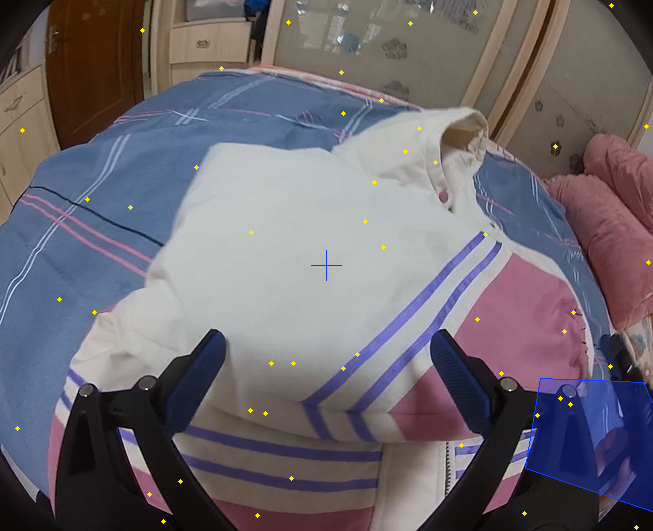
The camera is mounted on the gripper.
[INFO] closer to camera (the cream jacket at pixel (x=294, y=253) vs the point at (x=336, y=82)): the cream jacket at pixel (x=294, y=253)
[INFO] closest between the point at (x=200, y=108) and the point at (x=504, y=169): the point at (x=200, y=108)
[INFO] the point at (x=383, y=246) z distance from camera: 15.5 cm
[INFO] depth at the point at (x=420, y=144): 25.6 cm
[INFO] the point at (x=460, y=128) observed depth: 37.5 cm
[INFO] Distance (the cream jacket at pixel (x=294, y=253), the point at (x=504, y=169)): 74.0 cm
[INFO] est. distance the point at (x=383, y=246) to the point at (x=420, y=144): 17.8 cm
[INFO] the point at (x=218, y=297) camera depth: 12.7 cm
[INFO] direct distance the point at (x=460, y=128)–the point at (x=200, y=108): 48.4 cm
